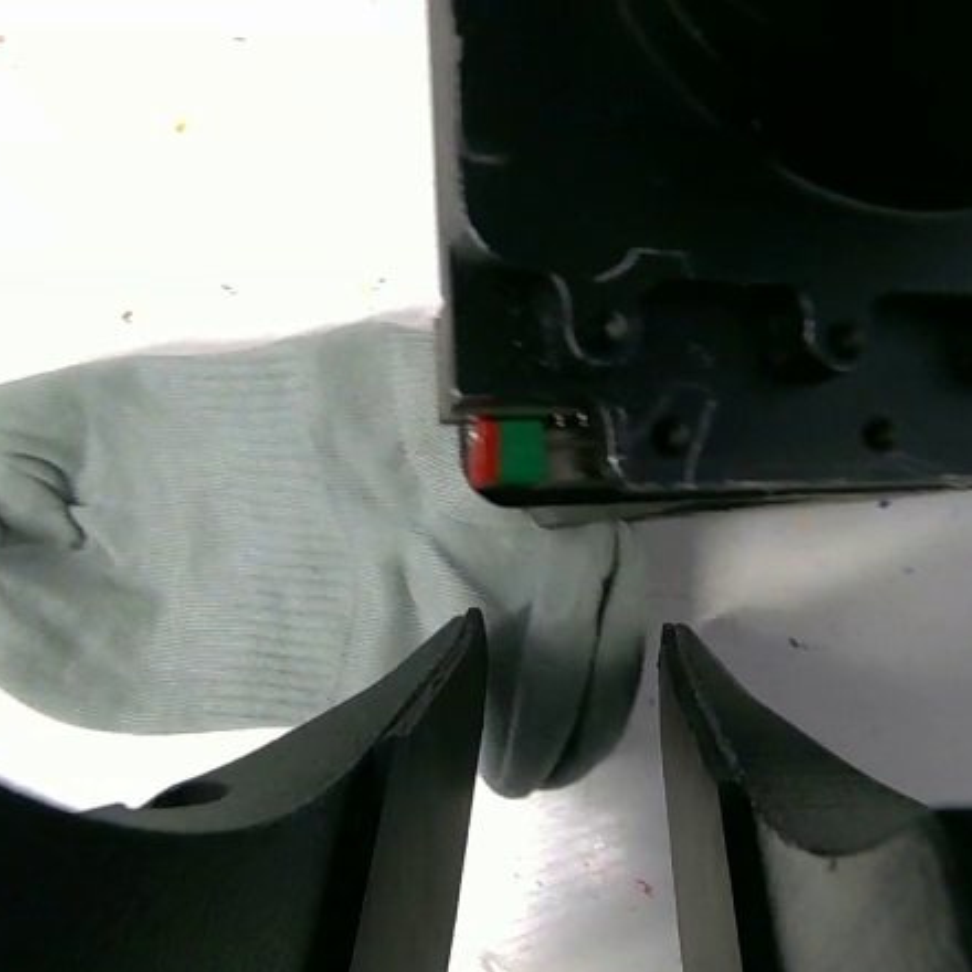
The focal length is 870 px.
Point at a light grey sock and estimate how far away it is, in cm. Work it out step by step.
Position in the image: (193, 553)
Edge pixels: (246, 727), (310, 335)
Apparent size = √((310 − 246)² + (727 − 335)²) = 397 px
Real size ≈ 8.2 cm
Depth = focal length × real size / apparent size = 870 × 8.2 / 397 = 18.0 cm
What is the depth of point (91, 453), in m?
0.182
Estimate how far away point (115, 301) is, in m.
0.193
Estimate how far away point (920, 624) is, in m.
0.158
